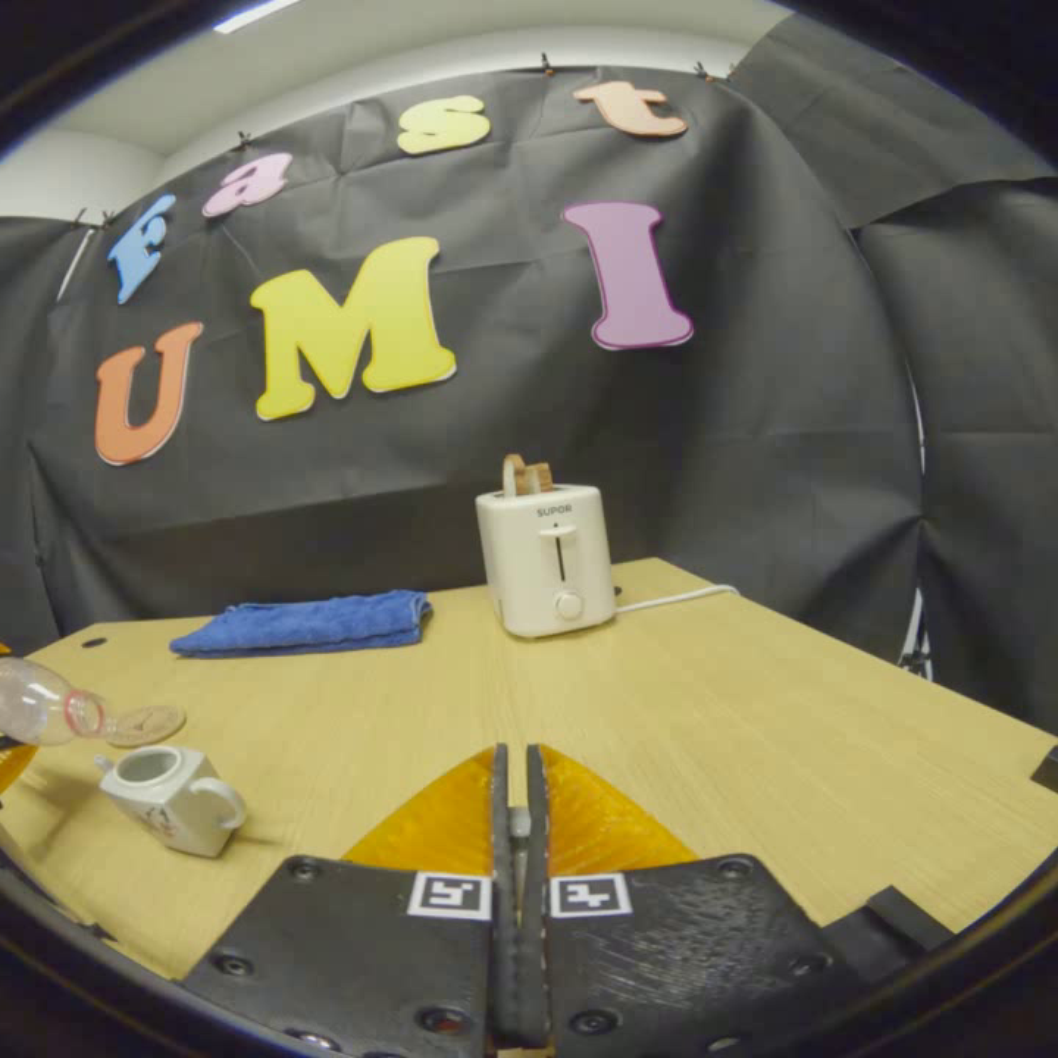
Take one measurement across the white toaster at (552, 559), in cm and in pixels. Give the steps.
Real size ≈ 13.3 cm
Opposite edges: (486, 569), (608, 551)
Apparent size = √((608 − 486)² + (569 − 551)²) = 123 px
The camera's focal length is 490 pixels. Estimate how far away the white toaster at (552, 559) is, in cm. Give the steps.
Distance = focal length × real size / apparent size = 490 × 13.3 / 123 = 53.0 cm
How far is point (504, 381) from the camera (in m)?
0.691
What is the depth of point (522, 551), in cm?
49.8
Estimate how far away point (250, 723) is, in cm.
37.3
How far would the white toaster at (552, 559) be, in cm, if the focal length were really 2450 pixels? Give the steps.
Distance = focal length × real size / apparent size = 2450 × 13.3 / 123 = 264.9 cm
